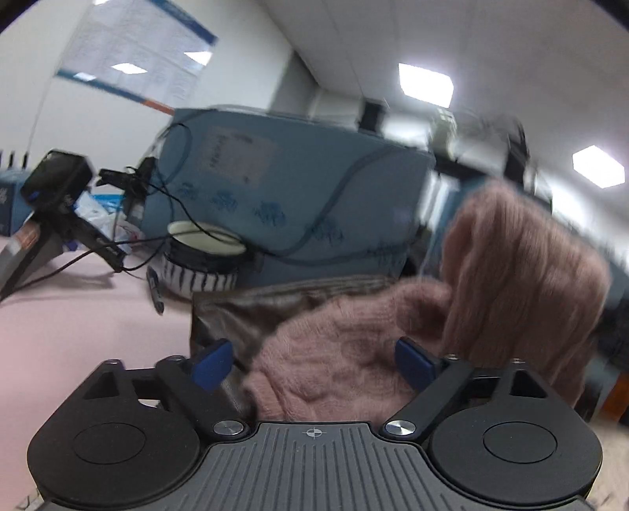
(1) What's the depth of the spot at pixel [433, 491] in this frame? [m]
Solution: About 0.040 meters
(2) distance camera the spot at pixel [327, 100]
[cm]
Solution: About 367.9 centimeters
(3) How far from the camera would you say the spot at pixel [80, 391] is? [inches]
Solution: About 2.5 inches
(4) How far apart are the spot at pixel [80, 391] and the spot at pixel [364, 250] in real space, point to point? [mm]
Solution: About 317 millimeters
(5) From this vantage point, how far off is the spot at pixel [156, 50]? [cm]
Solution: About 132.9 centimeters
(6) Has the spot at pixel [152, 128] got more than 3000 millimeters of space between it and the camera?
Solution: No
